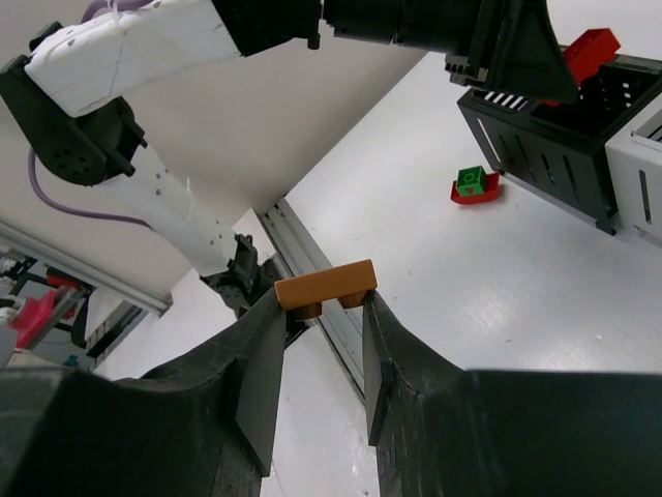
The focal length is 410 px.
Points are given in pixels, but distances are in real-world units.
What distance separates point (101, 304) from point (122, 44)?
107.2 centimetres

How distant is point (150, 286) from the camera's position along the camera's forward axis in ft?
2.978

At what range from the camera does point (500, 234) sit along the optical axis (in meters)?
0.502

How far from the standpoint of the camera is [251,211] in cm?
89.8

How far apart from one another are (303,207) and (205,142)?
9.17 inches

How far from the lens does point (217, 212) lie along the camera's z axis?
88.2cm

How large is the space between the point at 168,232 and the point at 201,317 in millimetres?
346

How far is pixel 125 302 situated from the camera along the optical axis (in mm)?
1094

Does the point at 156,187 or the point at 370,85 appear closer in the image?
the point at 156,187

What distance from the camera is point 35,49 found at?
0.347m

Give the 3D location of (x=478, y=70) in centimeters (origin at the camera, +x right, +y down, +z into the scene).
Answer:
(10.4, -13.2, 30.5)

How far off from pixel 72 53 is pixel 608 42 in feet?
1.391

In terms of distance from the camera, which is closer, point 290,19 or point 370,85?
point 290,19

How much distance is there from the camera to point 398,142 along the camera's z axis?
0.724 m

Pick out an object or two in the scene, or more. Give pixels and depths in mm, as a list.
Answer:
- orange brick (326, 285): 135 mm

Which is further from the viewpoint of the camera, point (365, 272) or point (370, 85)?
point (370, 85)

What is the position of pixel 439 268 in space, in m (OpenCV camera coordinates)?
(0.129, 0.030, 0.531)

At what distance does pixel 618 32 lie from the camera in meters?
0.556
